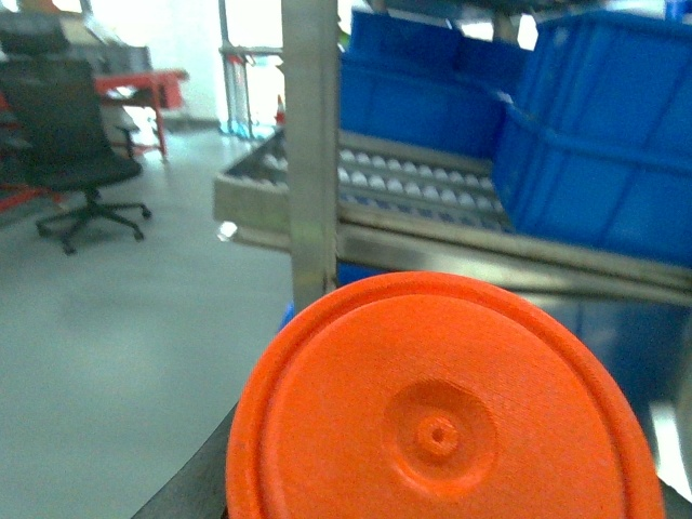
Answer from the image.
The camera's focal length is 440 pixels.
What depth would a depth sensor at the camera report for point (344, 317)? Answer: 2.8 inches
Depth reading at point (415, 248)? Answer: 24.8 inches
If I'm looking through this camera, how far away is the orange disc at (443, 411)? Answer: 2.7 inches
